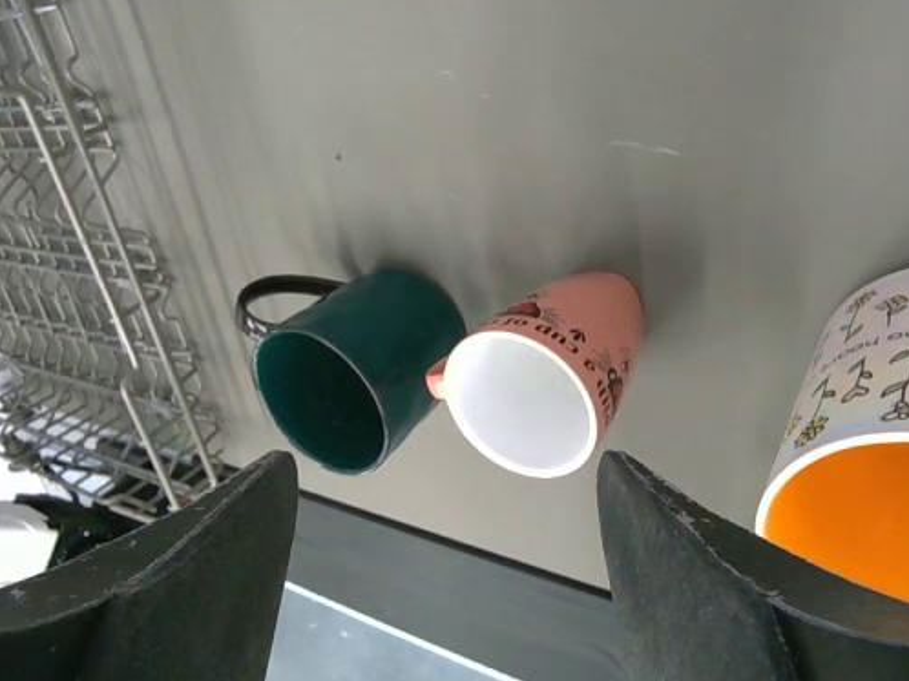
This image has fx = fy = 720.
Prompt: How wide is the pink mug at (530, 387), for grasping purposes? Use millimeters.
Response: 62 millimeters.

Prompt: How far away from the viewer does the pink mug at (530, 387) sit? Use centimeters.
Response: 28.8 centimeters.

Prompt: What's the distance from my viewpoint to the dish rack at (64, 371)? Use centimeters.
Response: 69.2 centimeters.

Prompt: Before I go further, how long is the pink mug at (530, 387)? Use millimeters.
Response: 98 millimeters.

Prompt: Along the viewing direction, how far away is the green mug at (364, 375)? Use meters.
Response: 0.337 meters.

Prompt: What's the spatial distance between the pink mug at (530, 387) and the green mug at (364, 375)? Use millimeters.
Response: 88 millimeters.

